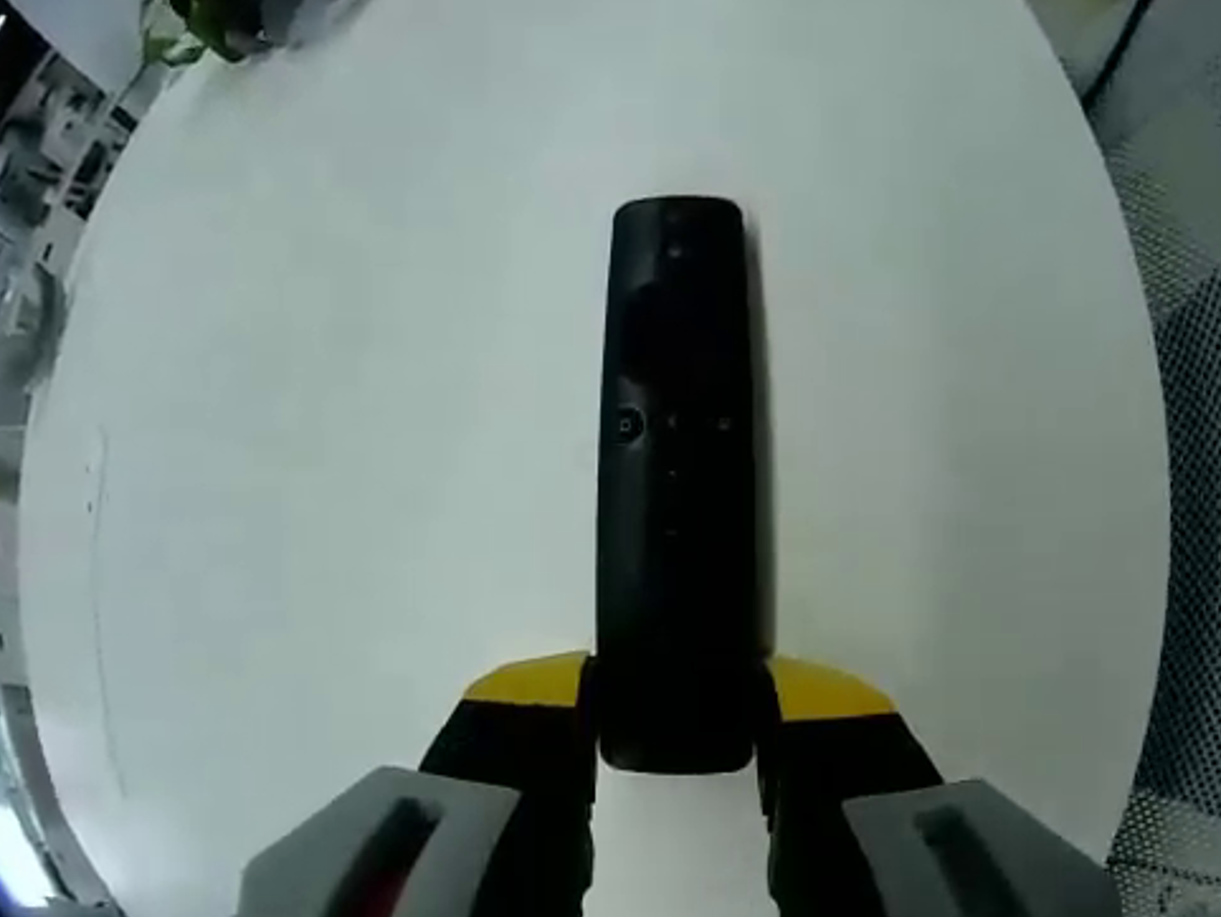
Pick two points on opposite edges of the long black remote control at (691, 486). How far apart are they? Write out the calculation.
Actual size ≈ 3.6 cm
Edge pixels: (599, 486), (756, 486)
Size in the image = 756 − 599 = 157 px
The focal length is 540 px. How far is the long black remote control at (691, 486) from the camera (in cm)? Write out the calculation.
Depth = focal length × actual size ÷ size in the image = 540 × 3.6 ÷ 157 = 12.4 cm
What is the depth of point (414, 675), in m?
0.137
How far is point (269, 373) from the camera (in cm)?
18.2
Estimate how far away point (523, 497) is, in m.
0.147
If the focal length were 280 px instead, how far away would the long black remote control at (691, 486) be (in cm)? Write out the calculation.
Depth = focal length × actual size ÷ size in the image = 280 × 3.6 ÷ 157 = 6.4 cm
